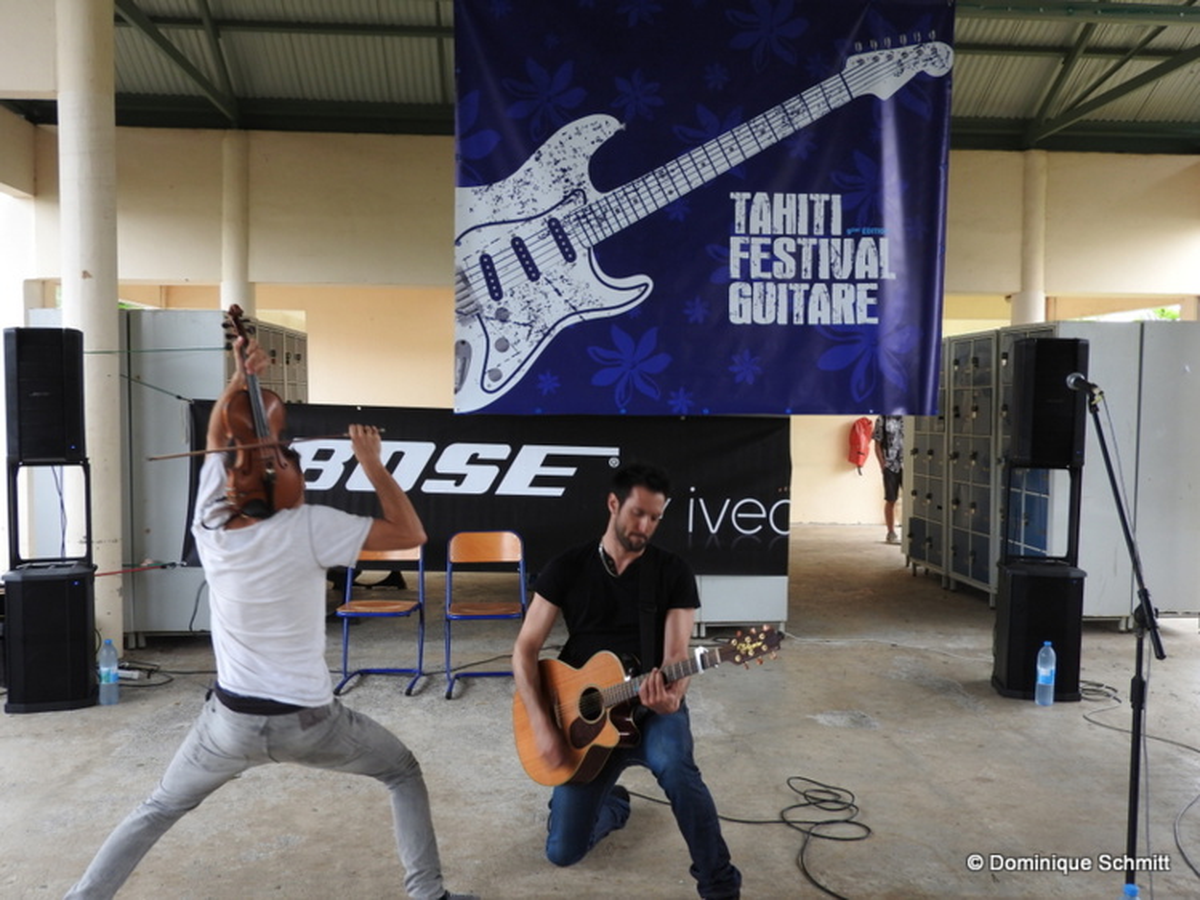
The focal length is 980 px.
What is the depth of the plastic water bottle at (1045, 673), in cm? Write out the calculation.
Opposite edges: (1047, 640), (1044, 706)
True span ≈ 39.0 cm
Span in pixels = sqrt((1047 - 1044)^2 + (706 - 640)^2) = 66 px
Depth = focal length * true span / span in pixels = 980 * 39.0 / 66 = 579.1 cm
